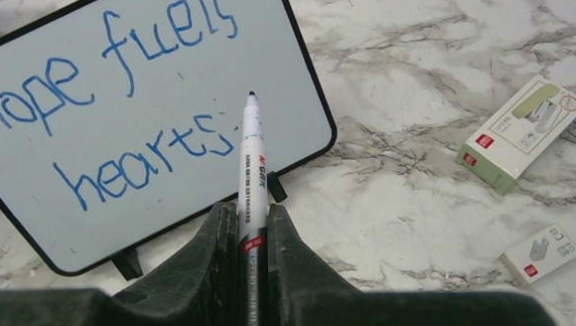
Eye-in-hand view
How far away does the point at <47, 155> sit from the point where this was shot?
35.2 centimetres

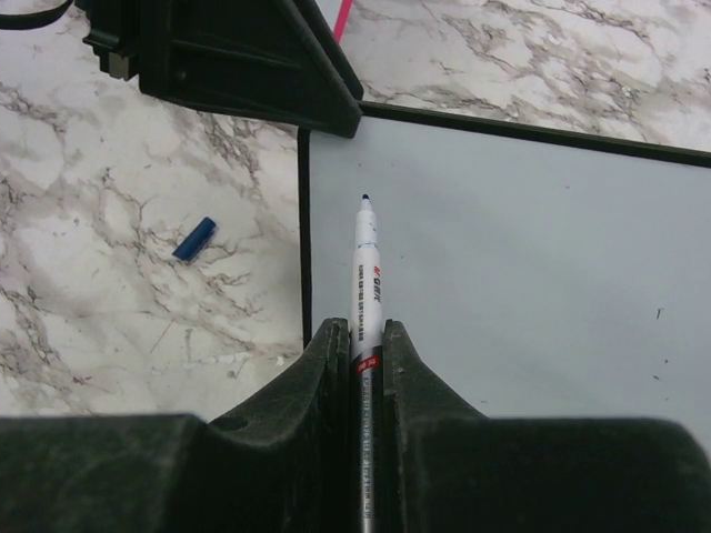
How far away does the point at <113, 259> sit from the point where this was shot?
41.2 centimetres

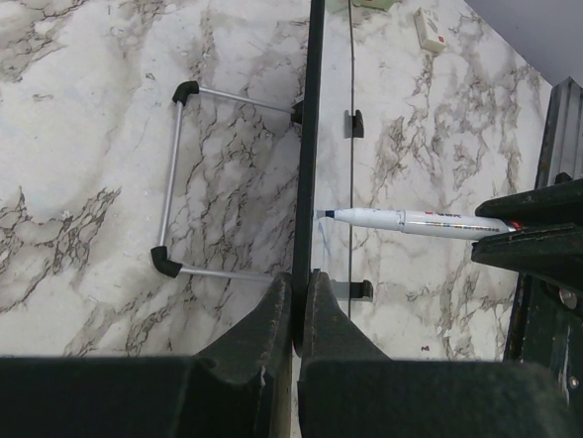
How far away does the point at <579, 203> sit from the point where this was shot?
14.6 centimetres

